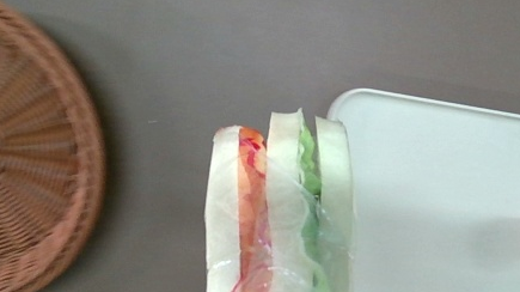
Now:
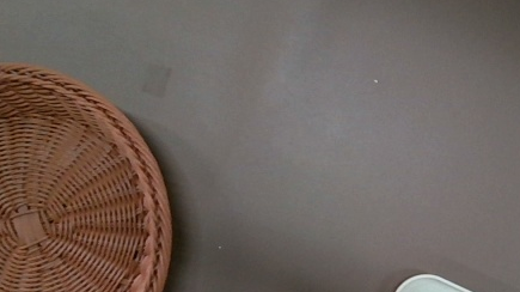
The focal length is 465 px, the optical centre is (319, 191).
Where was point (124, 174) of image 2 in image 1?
[33, 74]
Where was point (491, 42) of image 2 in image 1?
out of view
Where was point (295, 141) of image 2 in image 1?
out of view
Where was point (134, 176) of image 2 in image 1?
[43, 74]
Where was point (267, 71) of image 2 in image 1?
out of view
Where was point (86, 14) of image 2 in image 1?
out of view
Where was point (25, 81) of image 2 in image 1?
out of view
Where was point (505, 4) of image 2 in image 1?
out of view
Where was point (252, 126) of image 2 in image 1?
out of view
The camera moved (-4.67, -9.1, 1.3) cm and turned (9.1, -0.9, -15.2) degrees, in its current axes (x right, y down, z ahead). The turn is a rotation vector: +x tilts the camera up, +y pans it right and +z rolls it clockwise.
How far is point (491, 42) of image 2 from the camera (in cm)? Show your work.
Match in image 1: out of view, so can't triangulate
Estimated depth ≈ 45.5 cm
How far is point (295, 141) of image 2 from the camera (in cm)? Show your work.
Match in image 1: out of view, so can't triangulate
Estimated depth ≈ 45.7 cm
